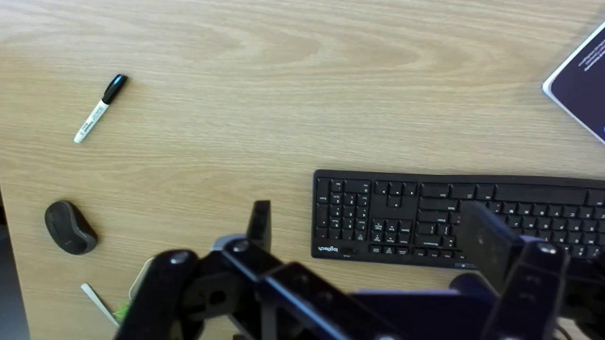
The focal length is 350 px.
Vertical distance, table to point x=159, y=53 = 0.0 cm.
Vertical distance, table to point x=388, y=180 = 1.9 cm.
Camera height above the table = 48.4 cm.
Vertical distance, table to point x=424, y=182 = 2.0 cm.
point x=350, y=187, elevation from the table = 2.1 cm.
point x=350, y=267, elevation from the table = 0.0 cm.
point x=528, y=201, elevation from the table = 2.5 cm.
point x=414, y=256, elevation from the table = 2.1 cm.
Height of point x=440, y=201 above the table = 2.3 cm.
